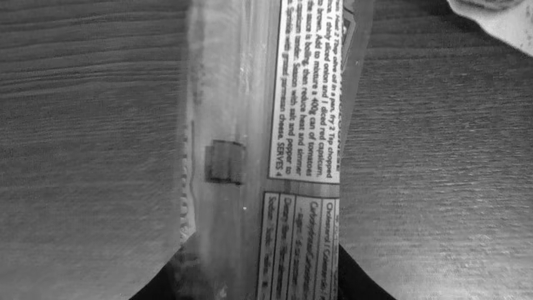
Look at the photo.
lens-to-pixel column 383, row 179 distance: 11.0 centimetres
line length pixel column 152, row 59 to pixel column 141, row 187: 5.9 centimetres
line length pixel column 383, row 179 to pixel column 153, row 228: 10.2 centimetres
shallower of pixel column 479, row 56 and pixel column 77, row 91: Pixel column 479, row 56
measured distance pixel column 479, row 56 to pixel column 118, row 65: 15.6 centimetres
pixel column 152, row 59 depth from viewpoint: 12.4 centimetres
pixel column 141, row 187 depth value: 12.2 centimetres
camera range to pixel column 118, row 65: 12.6 centimetres
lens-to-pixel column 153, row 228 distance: 12.1 centimetres
